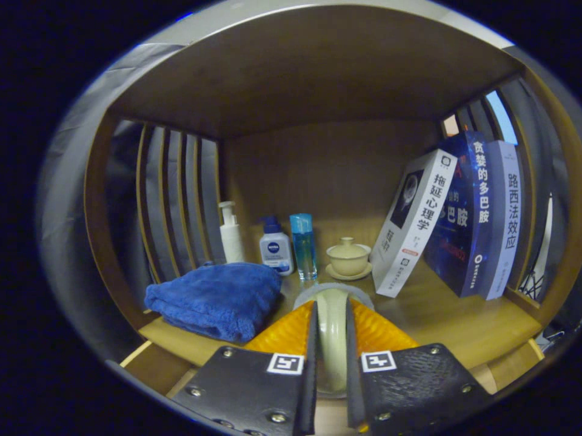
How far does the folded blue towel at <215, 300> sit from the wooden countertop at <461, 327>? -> 11.5 inches.
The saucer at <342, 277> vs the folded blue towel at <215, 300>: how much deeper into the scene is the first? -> 4.7 inches.
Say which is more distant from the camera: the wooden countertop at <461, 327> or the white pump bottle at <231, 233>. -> The white pump bottle.
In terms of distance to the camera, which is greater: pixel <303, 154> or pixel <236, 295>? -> Pixel <303, 154>.
